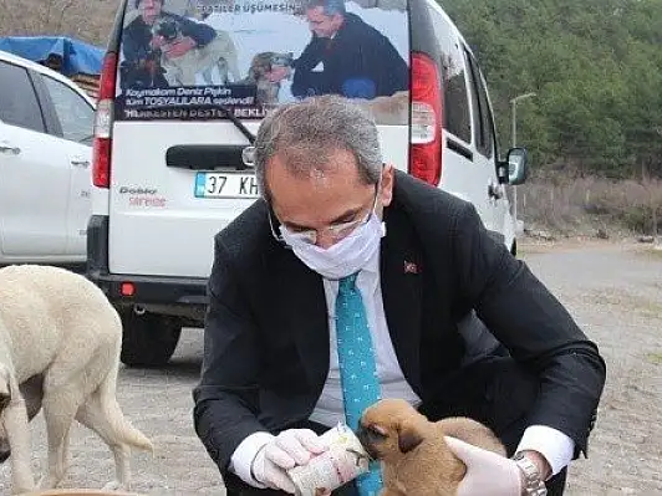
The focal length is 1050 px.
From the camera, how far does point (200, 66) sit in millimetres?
5845

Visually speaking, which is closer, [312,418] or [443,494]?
[443,494]

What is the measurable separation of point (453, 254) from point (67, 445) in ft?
7.37

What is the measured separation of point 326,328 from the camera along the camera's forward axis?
273 centimetres

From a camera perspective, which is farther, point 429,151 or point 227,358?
point 429,151

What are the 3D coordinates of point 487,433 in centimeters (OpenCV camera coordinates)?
(39, 46, 259)

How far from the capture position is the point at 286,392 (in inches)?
113

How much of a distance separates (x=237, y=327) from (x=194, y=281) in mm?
3067

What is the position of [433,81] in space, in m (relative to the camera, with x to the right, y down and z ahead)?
(0.53, -0.87, 5.46)

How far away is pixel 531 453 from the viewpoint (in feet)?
7.98

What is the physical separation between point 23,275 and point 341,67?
2.14 meters

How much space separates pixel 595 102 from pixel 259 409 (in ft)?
219

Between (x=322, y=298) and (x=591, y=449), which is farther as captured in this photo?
(x=591, y=449)

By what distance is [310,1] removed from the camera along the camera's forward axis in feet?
18.4

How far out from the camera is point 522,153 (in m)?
7.90

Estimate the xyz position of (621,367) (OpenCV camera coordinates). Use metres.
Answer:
(2.47, 1.02, 8.96)

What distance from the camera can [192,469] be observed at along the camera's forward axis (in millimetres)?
4668

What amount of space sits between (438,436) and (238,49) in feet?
12.8

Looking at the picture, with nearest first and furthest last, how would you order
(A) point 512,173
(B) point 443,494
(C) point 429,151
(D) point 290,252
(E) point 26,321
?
(B) point 443,494, (D) point 290,252, (E) point 26,321, (C) point 429,151, (A) point 512,173

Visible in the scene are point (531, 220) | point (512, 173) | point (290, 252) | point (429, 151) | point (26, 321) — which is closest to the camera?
point (290, 252)

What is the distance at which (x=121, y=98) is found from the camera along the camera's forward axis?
598cm

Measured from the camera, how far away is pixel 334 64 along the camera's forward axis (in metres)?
5.56

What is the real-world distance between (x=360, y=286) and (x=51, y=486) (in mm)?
2041
